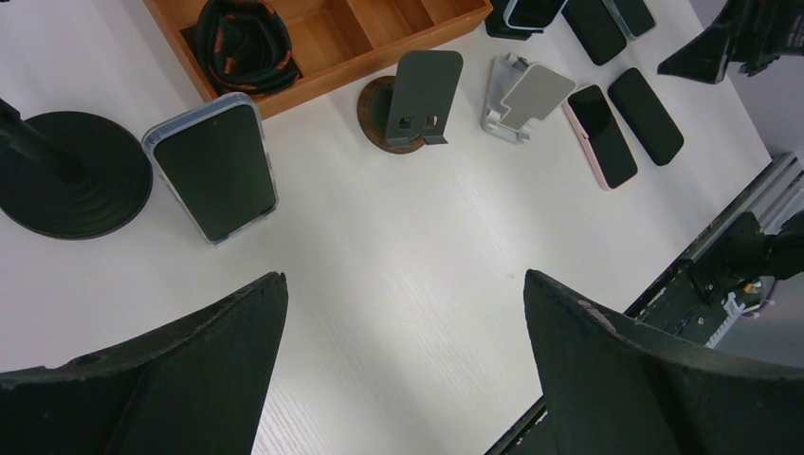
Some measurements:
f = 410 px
Question: Is the black disc at (x=74, y=210) to the gripper's left or to its right?
Answer: Left

Question: How far should I advance the hand so its fingertips are level with the black disc at (x=74, y=210)? I need it in inches.
Answer: 5.9 in

